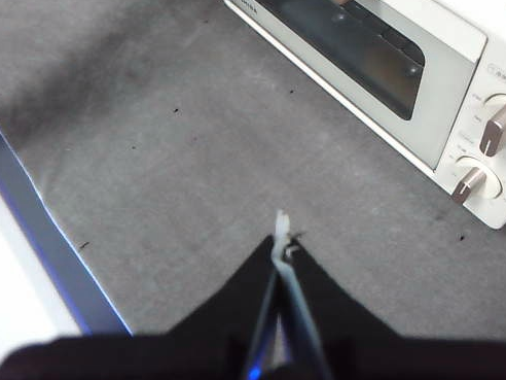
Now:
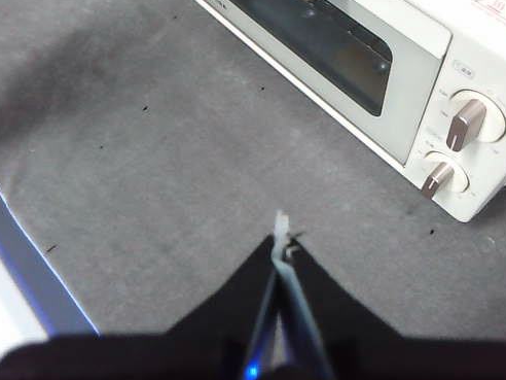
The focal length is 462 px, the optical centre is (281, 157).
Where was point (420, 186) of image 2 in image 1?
[450, 192]
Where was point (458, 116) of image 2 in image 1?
[492, 121]
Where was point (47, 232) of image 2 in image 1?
[81, 229]
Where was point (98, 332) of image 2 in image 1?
[128, 328]
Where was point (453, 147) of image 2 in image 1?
[486, 152]
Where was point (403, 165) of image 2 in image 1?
[433, 170]
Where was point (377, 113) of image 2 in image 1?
[408, 117]
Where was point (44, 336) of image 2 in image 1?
[76, 330]
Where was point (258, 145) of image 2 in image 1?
[286, 148]
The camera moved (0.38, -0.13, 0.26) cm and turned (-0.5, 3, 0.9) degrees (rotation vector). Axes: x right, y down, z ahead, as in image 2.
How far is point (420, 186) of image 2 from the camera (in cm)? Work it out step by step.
In image 1: (450, 192)
Lens distortion: small
Without the rotation = (450, 192) rotated by (0.5, -3, -0.9) degrees = (423, 185)
Shift in x = 423 − 420 = 3 px, too small to triangulate
Estimated depth ≈ 38.1 cm
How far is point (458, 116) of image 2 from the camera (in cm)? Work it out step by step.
In image 1: (492, 121)
Lens distortion: small
Without the rotation = (492, 121) rotated by (0.5, -3, -0.9) degrees = (463, 115)
Shift in x = 463 − 458 = 5 px, too small to triangulate
Estimated depth ≈ 26.0 cm
